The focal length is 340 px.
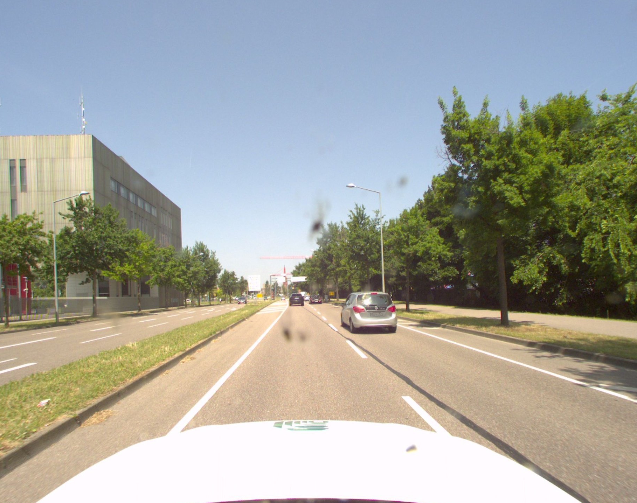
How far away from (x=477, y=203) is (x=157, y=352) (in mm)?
11323

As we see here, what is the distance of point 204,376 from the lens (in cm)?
603

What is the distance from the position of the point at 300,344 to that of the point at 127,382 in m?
5.48

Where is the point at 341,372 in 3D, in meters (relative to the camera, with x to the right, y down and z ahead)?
(0.40, 2.26, 6.26)

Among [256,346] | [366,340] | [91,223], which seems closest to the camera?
[256,346]

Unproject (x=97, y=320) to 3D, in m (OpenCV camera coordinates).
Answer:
(-19.55, 5.94, 28.09)

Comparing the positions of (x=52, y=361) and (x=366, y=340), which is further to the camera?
(x=366, y=340)

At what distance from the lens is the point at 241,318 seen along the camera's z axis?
1890cm

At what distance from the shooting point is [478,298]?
34697 mm

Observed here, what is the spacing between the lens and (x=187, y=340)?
955cm

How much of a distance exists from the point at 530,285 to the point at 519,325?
972 centimetres

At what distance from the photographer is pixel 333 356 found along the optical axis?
795 cm

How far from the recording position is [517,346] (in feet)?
30.4

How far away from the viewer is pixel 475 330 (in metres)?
12.0

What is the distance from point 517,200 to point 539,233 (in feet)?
36.8

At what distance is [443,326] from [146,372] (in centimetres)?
1194

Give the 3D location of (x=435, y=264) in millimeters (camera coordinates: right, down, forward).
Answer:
(10013, 1275, 30482)

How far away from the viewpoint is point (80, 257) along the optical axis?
30.4 metres

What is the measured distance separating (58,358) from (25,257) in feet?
58.2

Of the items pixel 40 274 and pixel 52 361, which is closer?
pixel 52 361

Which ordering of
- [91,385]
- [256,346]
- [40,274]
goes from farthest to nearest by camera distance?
[40,274] → [256,346] → [91,385]

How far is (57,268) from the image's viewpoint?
2759cm

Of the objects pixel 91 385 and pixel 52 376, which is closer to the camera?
pixel 91 385
